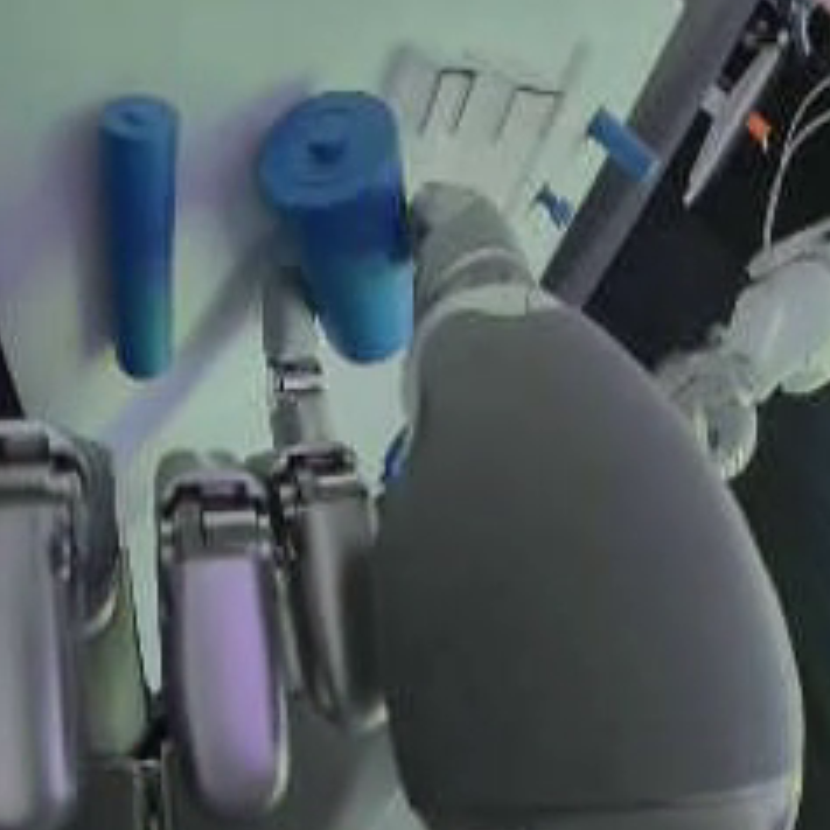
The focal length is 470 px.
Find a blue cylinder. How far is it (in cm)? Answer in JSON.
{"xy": [134, 134], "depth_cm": 6.6}
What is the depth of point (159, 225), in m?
0.079
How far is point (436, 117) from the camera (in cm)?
13.2
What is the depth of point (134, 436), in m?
0.130
